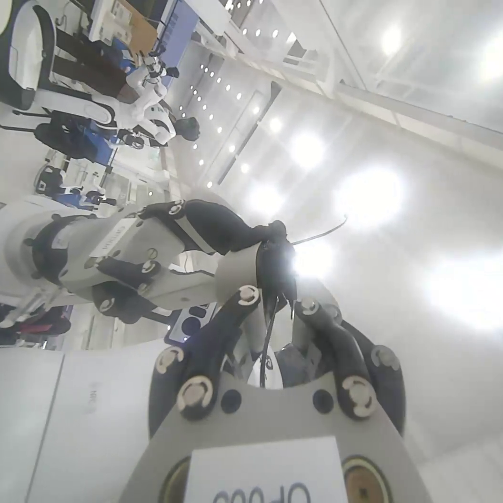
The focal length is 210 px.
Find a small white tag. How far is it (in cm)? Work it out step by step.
Position in the image: (303, 470)
Edges: (189, 469), (341, 469)
Size in the image = 341 − 189 = 152 px
Real size ≈ 3.5 cm
Depth = focal length × real size ÷ size in the image = 210 × 3.5 ÷ 152 = 4.8 cm
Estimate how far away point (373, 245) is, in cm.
422.6
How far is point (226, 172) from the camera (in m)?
5.93
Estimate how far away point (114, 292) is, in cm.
13.6
